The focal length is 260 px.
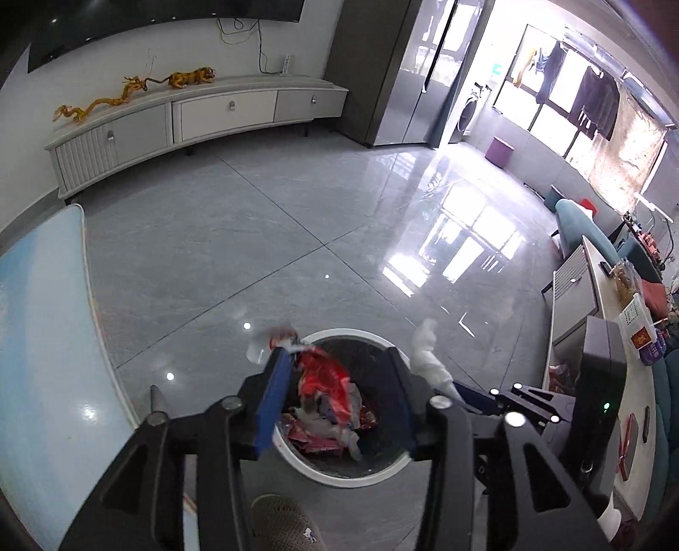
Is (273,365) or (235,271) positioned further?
(235,271)

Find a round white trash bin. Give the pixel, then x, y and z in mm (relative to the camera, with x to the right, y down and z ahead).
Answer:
(340, 475), at (6, 261, 290)

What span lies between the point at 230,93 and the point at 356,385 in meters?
1.379

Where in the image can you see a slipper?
(280, 526)

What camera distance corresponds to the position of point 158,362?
0.529 meters

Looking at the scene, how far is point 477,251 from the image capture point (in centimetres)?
119.5

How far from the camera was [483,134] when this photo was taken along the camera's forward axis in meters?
2.791

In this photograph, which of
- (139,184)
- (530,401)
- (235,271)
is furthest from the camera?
(139,184)

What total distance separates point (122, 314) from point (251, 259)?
0.458m

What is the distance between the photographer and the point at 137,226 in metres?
0.777

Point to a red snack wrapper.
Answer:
(323, 377)

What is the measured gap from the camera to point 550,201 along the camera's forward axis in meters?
2.370

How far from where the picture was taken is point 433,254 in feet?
3.503

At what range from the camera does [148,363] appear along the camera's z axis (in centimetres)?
51.7

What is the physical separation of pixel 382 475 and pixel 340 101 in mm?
1967

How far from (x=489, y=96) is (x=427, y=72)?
208.7 centimetres

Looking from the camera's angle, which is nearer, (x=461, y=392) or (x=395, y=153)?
(x=461, y=392)

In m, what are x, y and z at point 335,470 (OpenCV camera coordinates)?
(-0.002, 0.277, 0.321)

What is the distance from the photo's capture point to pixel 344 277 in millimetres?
859

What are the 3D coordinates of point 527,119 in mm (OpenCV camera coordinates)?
(2599, -2261, 2265)
